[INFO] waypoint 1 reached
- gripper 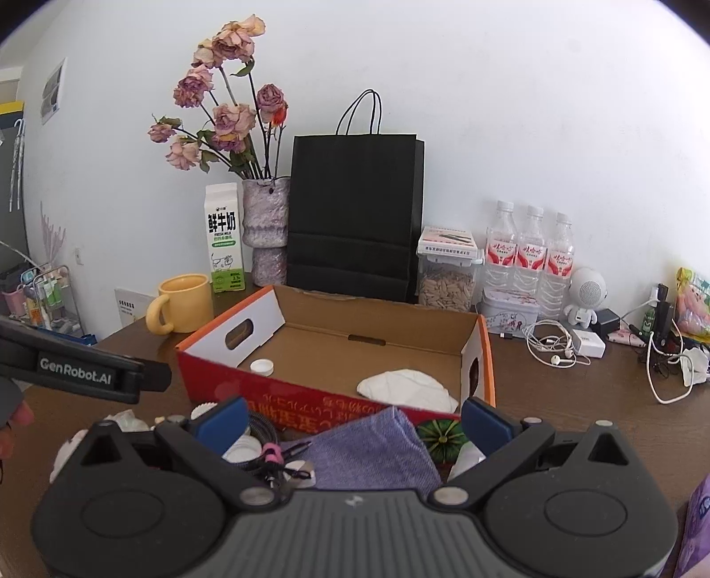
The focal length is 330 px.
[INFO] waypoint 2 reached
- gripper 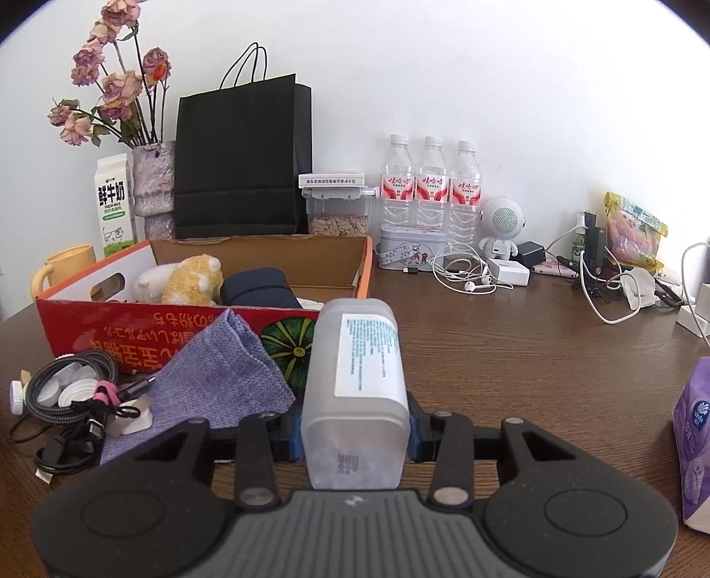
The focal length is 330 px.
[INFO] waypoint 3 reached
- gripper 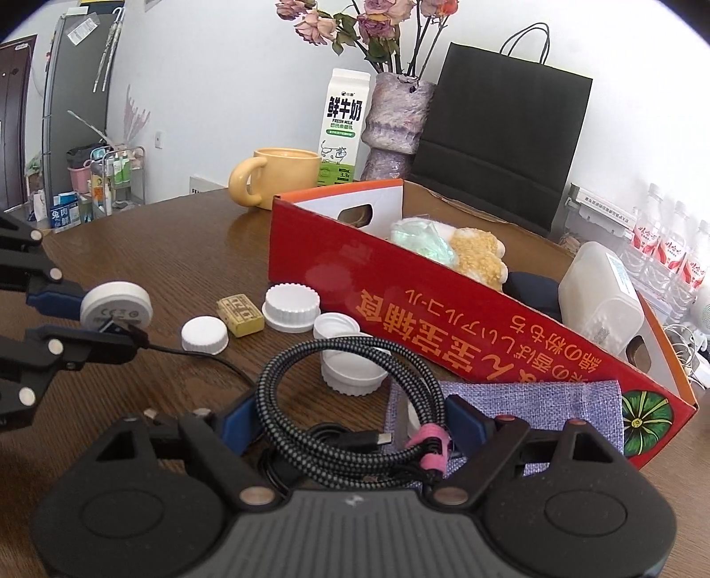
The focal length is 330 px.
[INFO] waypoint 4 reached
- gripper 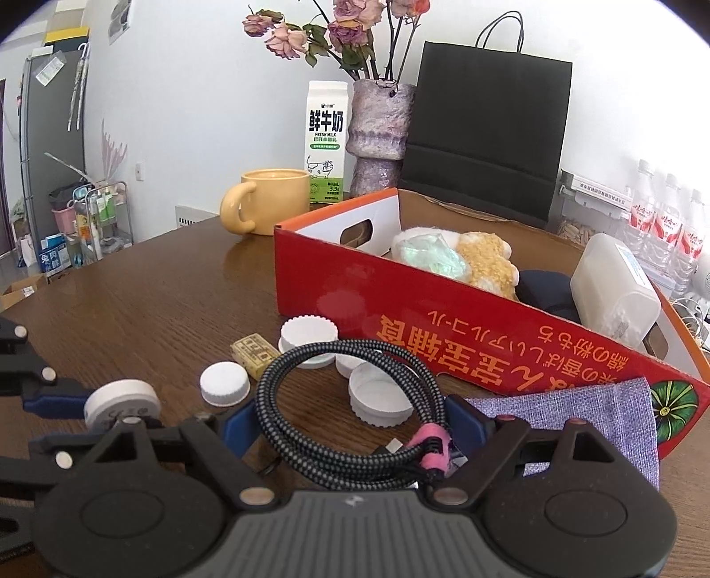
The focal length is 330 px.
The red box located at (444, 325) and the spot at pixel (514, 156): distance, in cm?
38.6
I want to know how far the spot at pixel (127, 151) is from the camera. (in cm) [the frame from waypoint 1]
86.3
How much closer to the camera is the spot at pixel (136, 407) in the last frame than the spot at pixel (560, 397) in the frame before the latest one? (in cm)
3.4
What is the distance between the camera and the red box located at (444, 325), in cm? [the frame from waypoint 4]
18.7
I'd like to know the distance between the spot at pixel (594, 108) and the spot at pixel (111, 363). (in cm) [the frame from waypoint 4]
73.8
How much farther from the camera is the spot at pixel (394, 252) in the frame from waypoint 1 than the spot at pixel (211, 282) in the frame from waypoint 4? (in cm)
29.1
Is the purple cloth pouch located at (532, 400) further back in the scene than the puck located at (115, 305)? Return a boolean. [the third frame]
True
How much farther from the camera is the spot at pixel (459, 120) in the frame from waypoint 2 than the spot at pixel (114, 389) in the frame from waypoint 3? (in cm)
37.5
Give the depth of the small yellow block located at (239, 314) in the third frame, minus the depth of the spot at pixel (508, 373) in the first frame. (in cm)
-23.5
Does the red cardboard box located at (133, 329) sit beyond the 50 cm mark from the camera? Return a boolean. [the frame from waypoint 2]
False
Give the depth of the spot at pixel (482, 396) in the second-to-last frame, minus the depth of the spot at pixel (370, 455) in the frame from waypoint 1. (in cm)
-9.0
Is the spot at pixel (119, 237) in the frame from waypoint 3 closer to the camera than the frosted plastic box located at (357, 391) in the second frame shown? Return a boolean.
False
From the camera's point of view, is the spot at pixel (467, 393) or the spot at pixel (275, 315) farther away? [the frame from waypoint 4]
spot at pixel (275, 315)
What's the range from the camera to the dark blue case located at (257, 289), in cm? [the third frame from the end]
30.7
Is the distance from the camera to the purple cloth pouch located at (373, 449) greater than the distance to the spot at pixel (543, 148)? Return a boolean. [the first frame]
False
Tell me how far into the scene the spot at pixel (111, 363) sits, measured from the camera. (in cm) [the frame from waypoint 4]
18.6
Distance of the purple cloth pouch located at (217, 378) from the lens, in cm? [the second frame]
19.7
